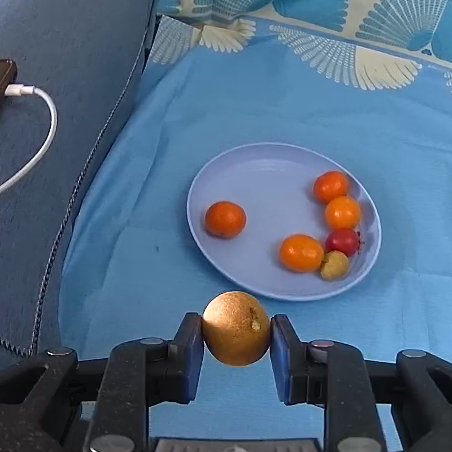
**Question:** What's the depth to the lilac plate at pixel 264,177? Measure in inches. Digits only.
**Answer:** 17.6

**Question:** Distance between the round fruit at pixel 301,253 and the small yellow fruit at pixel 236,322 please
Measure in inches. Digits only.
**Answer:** 9.6

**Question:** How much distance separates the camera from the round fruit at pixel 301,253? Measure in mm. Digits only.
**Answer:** 372

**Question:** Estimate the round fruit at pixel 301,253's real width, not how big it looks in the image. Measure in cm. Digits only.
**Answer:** 3.9

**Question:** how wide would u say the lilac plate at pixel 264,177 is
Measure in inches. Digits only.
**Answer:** 7.5

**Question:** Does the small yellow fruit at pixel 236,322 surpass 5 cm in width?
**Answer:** no

